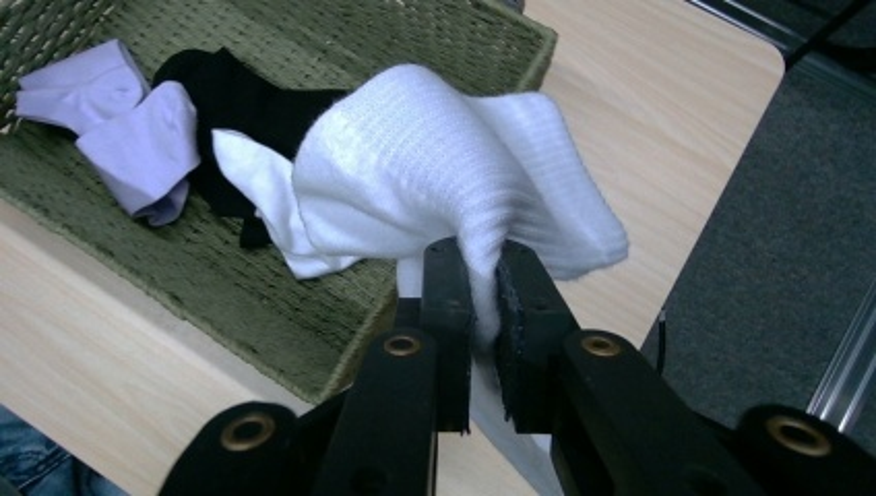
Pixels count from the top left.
If the robot picked up the green woven basket at (317, 44), it would carry it to the sock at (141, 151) by moving it to the left in the frame.
Toward the green woven basket at (317, 44), the sock must move in the image in this vertical direction: up.
